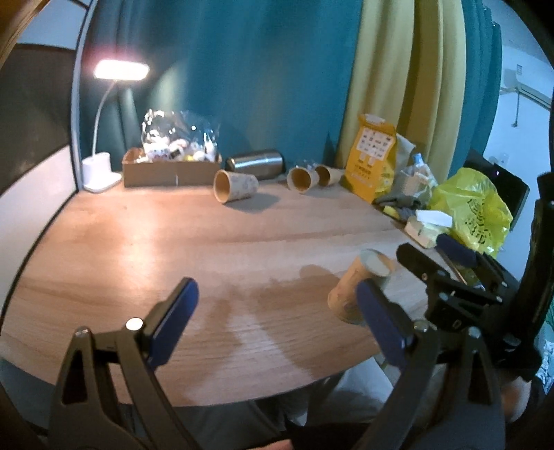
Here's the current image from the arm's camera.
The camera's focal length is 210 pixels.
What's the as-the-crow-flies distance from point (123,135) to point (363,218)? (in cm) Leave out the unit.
68.0
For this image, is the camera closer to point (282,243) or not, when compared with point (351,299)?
Nope
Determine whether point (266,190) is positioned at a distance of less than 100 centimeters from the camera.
Yep
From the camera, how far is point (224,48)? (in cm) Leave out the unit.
40.6
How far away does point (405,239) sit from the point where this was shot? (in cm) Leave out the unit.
46.4
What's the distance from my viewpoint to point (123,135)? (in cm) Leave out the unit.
42.5
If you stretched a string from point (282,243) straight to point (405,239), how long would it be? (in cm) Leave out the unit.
32.8
